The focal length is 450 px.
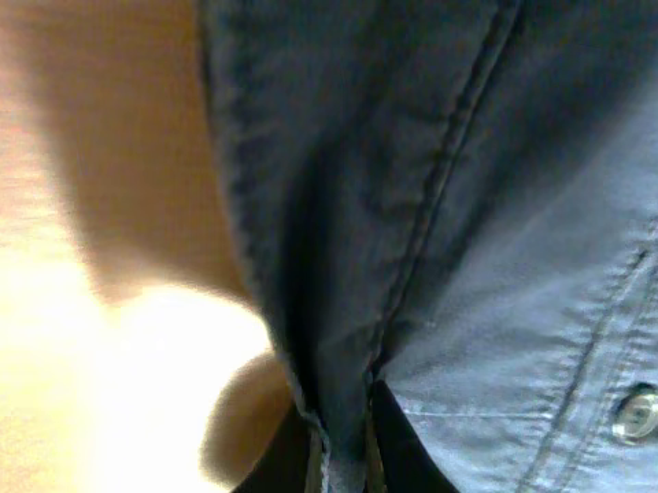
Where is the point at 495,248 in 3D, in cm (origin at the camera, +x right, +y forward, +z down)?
(3.8, 9.9, 0.0)

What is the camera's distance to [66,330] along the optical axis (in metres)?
0.088

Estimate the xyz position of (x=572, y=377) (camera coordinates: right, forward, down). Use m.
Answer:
(0.067, 0.119, 0.036)

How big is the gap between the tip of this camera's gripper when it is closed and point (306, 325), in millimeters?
19

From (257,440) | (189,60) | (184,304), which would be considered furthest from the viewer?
(257,440)

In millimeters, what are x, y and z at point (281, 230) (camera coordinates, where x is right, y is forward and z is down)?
(-9, 85, -3)

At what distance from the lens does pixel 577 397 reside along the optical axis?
0.404ft

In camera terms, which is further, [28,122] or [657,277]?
[657,277]

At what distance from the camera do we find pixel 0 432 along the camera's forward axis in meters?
0.094

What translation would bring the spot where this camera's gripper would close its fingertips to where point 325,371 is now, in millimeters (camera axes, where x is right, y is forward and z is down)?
(-3, -5, -9)

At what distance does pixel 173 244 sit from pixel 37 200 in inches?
0.90

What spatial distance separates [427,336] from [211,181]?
58 millimetres

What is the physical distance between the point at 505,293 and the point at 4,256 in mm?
102

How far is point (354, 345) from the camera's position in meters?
0.094

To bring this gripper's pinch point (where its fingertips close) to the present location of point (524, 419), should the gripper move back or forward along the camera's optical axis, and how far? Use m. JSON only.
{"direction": "forward", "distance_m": 0.026}

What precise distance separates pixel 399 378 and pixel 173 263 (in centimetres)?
5.6

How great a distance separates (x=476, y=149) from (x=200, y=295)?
2.44 inches

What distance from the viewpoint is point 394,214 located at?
89mm

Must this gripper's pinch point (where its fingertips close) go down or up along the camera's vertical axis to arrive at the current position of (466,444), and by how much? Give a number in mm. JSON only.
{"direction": "down", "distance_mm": 20}

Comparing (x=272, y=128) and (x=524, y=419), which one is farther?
(x=524, y=419)

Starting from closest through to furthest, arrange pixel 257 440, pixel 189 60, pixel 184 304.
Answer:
pixel 189 60
pixel 184 304
pixel 257 440

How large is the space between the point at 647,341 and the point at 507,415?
45 mm

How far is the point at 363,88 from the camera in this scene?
0.261 ft

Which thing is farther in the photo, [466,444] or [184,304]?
[466,444]

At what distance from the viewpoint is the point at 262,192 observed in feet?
0.268

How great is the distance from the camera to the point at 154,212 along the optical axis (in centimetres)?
7.9

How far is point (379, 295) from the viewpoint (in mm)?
93
